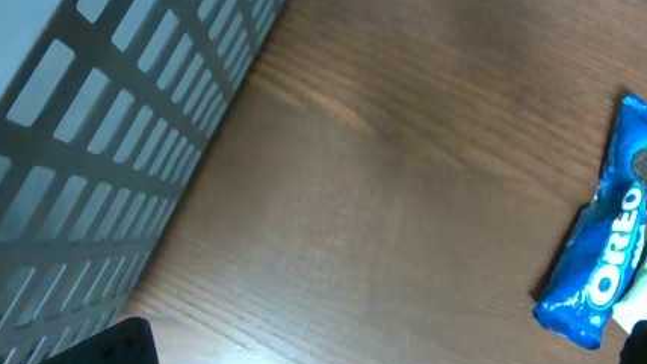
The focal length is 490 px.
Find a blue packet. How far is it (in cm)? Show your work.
Pixel: (599, 262)
Edges: (583, 210), (644, 236)
Span in pixels = sqrt((644 - 583)^2 + (236 - 210)^2) = 66 px
Physical span: about 4.8 cm
Distance = focal length * physical span / span in pixels = 490 * 4.8 / 66 = 35.6 cm
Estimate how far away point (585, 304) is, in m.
0.345
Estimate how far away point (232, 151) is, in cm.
37.4
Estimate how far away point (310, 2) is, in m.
0.398
